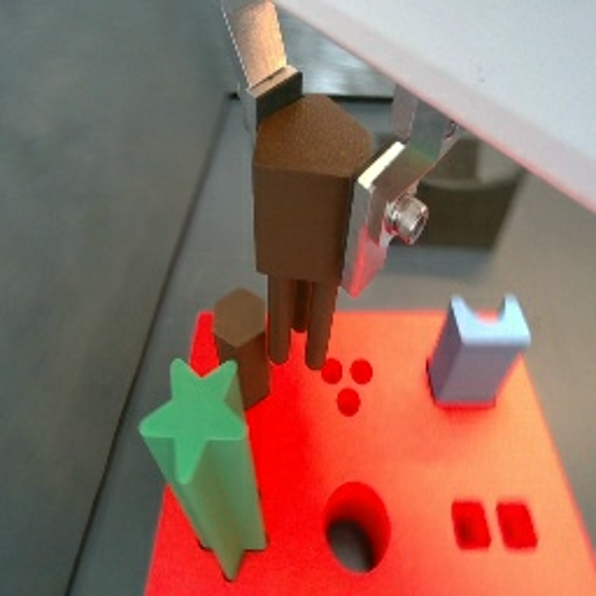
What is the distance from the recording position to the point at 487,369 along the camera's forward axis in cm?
21.0

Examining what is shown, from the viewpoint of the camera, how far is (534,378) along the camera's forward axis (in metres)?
0.299

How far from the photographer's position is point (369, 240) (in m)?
0.118

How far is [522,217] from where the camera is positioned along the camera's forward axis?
1.310 ft

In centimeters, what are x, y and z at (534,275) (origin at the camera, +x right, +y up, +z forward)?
(24.0, 1.8, 35.6)

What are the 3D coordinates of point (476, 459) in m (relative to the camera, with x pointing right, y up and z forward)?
(0.110, -0.071, 0.214)

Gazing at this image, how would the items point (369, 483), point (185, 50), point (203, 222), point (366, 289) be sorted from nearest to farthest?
point (369, 483)
point (366, 289)
point (203, 222)
point (185, 50)

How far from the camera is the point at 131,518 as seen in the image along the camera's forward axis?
24.9cm

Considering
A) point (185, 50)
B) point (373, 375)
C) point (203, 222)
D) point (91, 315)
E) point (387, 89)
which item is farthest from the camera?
point (387, 89)

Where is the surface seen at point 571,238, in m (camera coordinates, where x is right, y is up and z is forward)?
(0.296, 0.049, 0.381)

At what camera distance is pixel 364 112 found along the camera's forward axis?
0.516 meters

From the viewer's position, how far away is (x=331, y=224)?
126 mm

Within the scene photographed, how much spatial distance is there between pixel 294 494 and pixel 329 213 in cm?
13.4

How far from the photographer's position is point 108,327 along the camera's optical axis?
29.2 centimetres

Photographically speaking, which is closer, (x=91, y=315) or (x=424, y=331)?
(x=424, y=331)

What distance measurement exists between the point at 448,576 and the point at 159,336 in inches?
10.10

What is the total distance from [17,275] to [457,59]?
0.289 m

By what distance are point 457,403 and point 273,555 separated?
13.3cm

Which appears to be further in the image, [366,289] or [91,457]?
[366,289]

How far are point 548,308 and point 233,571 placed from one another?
1.059 ft

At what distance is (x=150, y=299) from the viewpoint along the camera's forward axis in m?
0.330

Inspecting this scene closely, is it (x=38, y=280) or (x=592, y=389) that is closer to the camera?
(x=38, y=280)

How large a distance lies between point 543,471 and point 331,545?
131mm
